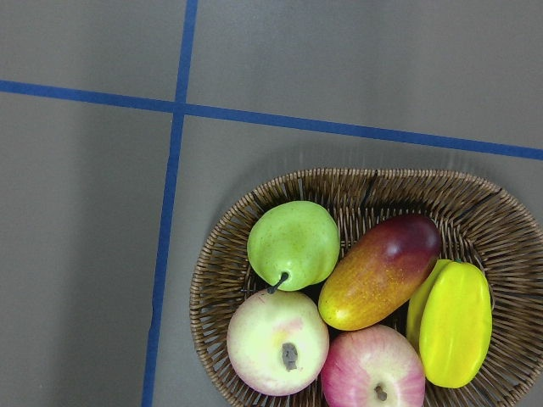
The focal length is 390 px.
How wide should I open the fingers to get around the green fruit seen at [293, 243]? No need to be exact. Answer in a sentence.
That'd be about 0.07m.
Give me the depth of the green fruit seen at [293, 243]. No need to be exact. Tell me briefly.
Maybe 0.28m.
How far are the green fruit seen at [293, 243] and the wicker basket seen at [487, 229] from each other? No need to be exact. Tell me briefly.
Close to 0.19m.
